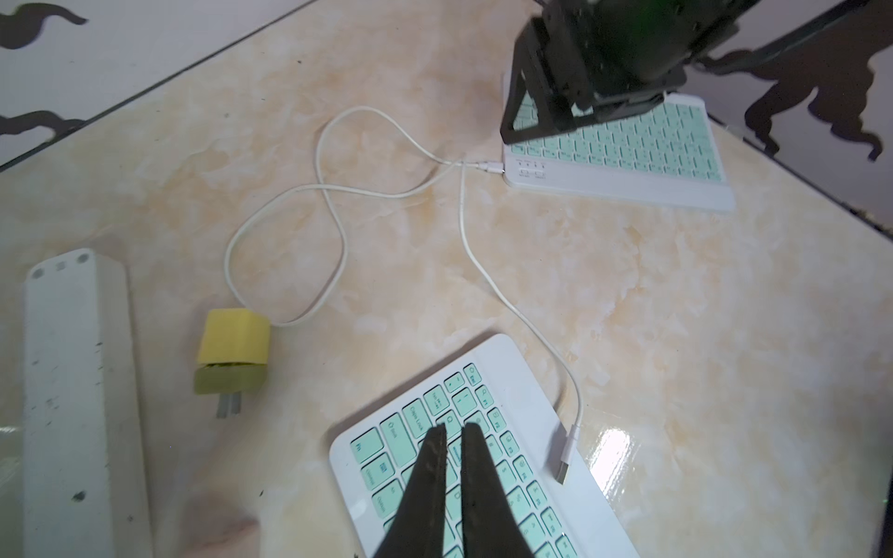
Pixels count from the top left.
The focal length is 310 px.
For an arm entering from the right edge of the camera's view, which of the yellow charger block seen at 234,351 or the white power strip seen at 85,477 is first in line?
the yellow charger block
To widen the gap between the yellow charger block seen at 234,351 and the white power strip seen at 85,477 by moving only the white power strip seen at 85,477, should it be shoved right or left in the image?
left
